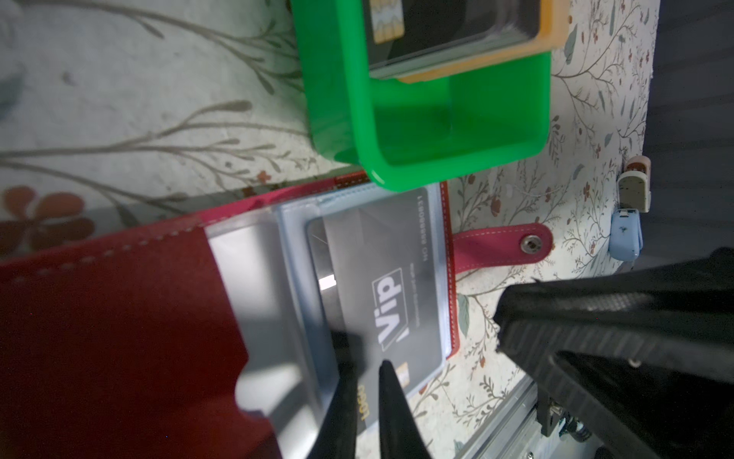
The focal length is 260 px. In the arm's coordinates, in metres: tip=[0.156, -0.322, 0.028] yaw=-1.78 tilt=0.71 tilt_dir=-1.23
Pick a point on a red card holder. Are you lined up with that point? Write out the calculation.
Red card holder: pixel (123, 354)
Going straight down, the gripper lands at: (341, 357)
Error right in the image ≈ -0.064 m
Error up in the image ≈ 0.027 m
Image right, in the arm's axes = (cos(yaw), sin(yaw)) = (cos(-1.78), sin(-1.78)) = (-0.208, -0.978)
Image up, in the arm's axes = (-sin(yaw), cos(yaw)) = (0.978, -0.208)
Move = error right × image right + error up × image up = -0.064 × (-0.208, -0.978) + 0.027 × (0.978, -0.208) = (0.040, 0.057) m
Goal = tip + move = (0.156, -0.322) + (0.040, 0.057) = (0.196, -0.265) m
Distance to move = √(0.040² + 0.057²) = 0.070 m
Lined up (within 0.02 m)? 0.070 ≥ 0.02, so no
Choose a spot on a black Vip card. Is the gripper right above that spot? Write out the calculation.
Black Vip card: pixel (371, 243)
Going straight down, the gripper lands at: (341, 357)
Error right in the image ≈ 0.006 m
Error up in the image ≈ 0.046 m
Image right, in the arm's axes = (cos(yaw), sin(yaw)) = (cos(-1.78), sin(-1.78)) = (-0.208, -0.978)
Image up, in the arm's axes = (-sin(yaw), cos(yaw)) = (0.978, -0.208)
Move = error right × image right + error up × image up = 0.006 × (-0.208, -0.978) + 0.046 × (0.978, -0.208) = (0.044, -0.015) m
Goal = tip + move = (0.156, -0.322) + (0.044, -0.015) = (0.200, -0.337) m
Distance to move = √(0.044² + (-0.015)²) = 0.046 m
Lined up (within 0.02 m)? 0.046 ≥ 0.02, so no
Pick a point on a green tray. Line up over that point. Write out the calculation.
Green tray: pixel (447, 128)
Going straight down, the gripper lands at: (341, 357)
Error right in the image ≈ 0.060 m
Error up in the image ≈ 0.092 m
Image right, in the arm's axes = (cos(yaw), sin(yaw)) = (cos(-1.78), sin(-1.78)) = (-0.208, -0.978)
Image up, in the arm's axes = (-sin(yaw), cos(yaw)) = (0.978, -0.208)
Move = error right × image right + error up × image up = 0.060 × (-0.208, -0.978) + 0.092 × (0.978, -0.208) = (0.077, -0.078) m
Goal = tip + move = (0.156, -0.322) + (0.077, -0.078) = (0.233, -0.400) m
Distance to move = √(0.077² + (-0.078)²) = 0.110 m
Lined up before moving (within 0.02 m)? 0.110 ≥ 0.02, so no
